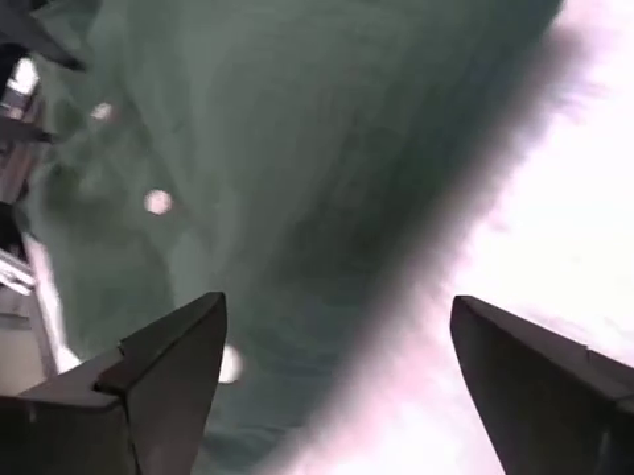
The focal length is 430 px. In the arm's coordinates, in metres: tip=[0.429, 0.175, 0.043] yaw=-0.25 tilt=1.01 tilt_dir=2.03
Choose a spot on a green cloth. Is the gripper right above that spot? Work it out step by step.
Green cloth: pixel (300, 106)
Where the gripper would land: (418, 327)
Error right in the image ≈ -0.035 m
Error up in the image ≈ 0.092 m
Image right, in the arm's axes = (cos(yaw), sin(yaw)) = (cos(-0.25), sin(-0.25)) = (0.969, -0.247)
Image up, in the arm's axes = (-sin(yaw), cos(yaw)) = (0.247, 0.969)
Move = error right × image right + error up × image up = -0.035 × (0.969, -0.247) + 0.092 × (0.247, 0.969) = (-0.011, 0.098) m
New position = tip + move = (0.429, 0.175) + (-0.011, 0.098) = (0.418, 0.273) m
Length of the move = √((-0.011)² + 0.098²) = 0.099 m
Lined up (within 0.02 m)? 0.099 ≥ 0.02, so no
